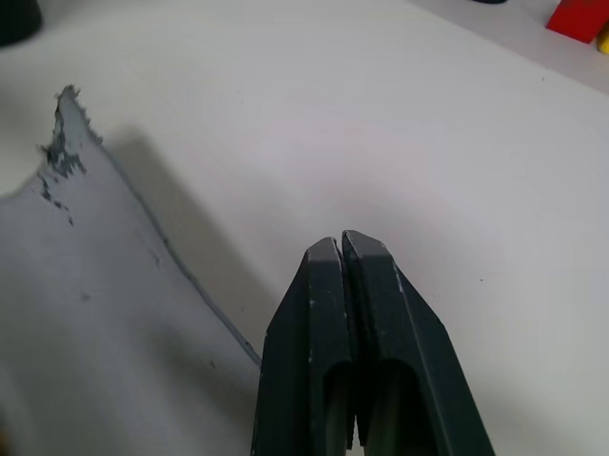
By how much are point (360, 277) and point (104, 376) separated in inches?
3.15

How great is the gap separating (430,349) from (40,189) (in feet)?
0.524

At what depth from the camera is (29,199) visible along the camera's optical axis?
0.487 feet

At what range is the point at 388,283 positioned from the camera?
0.069 m

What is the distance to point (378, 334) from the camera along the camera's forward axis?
2.35 inches

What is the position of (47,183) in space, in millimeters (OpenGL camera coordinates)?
(-104, 18, -153)

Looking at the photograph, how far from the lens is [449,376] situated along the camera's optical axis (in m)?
0.058

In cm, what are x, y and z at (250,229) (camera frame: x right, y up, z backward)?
(-2.0, -0.1, -15.7)

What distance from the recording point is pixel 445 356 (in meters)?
0.061

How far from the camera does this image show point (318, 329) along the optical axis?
0.061 m

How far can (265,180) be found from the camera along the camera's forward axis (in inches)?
6.95

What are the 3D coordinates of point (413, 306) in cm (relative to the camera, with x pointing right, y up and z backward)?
(2.1, -1.4, -6.8)

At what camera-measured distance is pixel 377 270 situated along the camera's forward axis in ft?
0.236

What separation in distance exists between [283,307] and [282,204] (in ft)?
0.333

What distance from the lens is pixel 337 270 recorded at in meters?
0.074
